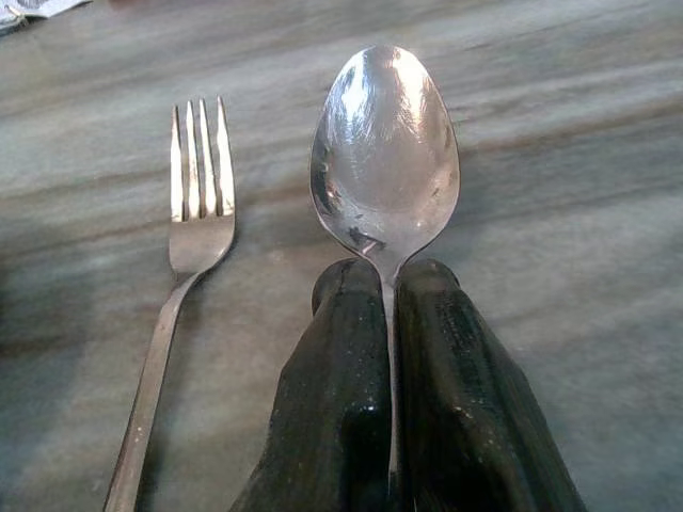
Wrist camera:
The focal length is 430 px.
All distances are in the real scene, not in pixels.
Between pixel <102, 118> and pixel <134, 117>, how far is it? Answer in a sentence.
The distance of pixel <134, 117> from pixel <102, 118> is about 1.9 cm.
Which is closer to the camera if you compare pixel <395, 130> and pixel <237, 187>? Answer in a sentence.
Of the two, pixel <395, 130> and pixel <237, 187>, the one nearest the camera is pixel <395, 130>.
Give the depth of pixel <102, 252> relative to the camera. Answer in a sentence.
From the viewpoint of this photo, pixel <102, 252> is 14.2 cm away.
